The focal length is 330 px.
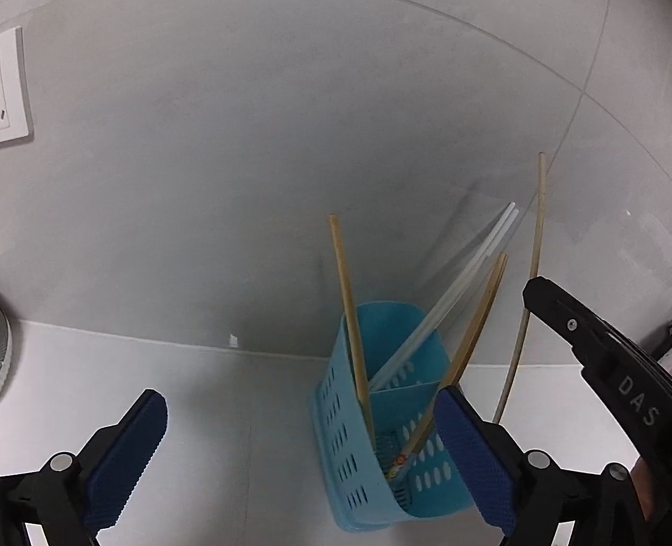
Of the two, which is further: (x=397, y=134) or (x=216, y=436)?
(x=216, y=436)

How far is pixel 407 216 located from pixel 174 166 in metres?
0.16

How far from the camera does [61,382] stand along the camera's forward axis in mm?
239

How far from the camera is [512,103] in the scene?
17.1 centimetres

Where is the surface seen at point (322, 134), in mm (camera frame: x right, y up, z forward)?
(-6, 81, 183)

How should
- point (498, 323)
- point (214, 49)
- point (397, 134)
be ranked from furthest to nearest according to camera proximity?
point (498, 323) → point (397, 134) → point (214, 49)

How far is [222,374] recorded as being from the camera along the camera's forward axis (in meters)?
0.30

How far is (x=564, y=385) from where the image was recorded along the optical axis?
1.306 ft

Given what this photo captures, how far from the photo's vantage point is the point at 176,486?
213 millimetres

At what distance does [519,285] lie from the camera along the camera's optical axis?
0.29 metres

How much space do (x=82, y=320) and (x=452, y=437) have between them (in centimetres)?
35.2

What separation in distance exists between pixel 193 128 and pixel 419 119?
13.2 cm

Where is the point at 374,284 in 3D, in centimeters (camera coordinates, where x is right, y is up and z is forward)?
(3.2, -0.9, 27.2)

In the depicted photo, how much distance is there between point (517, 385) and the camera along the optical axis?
1.243 ft

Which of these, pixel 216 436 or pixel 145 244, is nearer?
pixel 145 244

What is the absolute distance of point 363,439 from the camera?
7.01 inches

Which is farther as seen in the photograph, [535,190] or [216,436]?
[216,436]

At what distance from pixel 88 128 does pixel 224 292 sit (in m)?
0.17

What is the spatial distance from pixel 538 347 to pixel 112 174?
0.48 meters

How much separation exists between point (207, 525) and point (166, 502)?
1.57 inches

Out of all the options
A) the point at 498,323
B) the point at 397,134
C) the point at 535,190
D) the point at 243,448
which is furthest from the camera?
the point at 498,323

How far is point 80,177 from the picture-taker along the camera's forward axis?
0.570 feet

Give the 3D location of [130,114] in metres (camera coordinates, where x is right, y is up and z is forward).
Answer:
(-0.117, 0.099, 0.155)
